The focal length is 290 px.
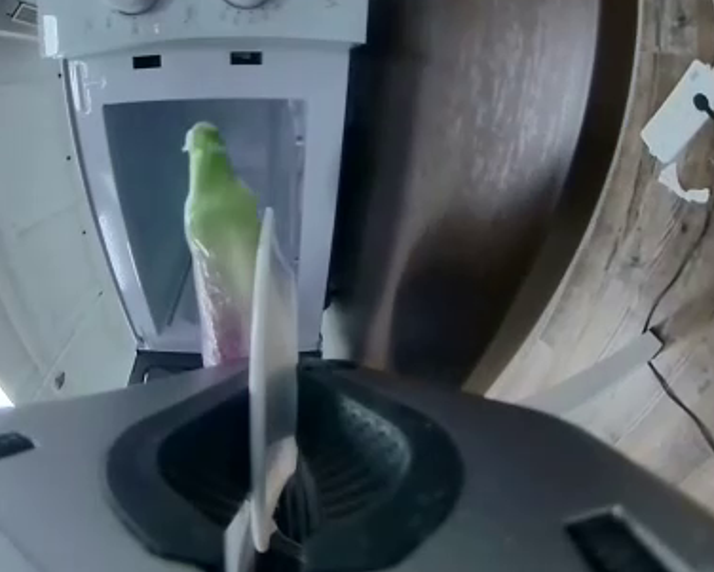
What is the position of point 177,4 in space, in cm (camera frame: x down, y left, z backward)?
(-16.7, 10.2, -9.7)

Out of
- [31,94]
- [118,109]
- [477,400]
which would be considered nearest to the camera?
[477,400]

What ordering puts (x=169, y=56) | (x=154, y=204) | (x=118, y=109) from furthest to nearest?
(x=154, y=204) > (x=118, y=109) > (x=169, y=56)

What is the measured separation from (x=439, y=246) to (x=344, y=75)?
151 mm

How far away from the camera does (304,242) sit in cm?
27.3

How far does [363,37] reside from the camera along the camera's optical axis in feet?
0.48

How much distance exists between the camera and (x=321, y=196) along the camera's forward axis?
247mm

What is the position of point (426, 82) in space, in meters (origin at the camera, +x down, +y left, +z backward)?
(-0.100, -0.040, -0.125)

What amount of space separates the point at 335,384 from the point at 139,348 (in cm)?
33.3

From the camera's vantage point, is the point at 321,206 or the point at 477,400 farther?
the point at 321,206

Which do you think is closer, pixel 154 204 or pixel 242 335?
pixel 242 335

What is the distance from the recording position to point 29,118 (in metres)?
1.34

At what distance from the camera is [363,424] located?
0.288 ft

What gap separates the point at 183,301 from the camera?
0.36 metres

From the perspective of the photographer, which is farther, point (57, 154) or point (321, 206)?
point (57, 154)

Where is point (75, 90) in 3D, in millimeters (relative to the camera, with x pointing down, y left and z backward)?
(-143, 216, -119)

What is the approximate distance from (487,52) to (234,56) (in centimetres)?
17.2

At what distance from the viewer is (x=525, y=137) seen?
8.5 cm

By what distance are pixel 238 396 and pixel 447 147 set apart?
131mm

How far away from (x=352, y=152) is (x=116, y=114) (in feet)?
0.71

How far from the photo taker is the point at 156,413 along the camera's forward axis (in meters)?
0.06

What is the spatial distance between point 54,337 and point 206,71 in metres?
4.01

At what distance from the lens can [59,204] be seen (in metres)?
2.12
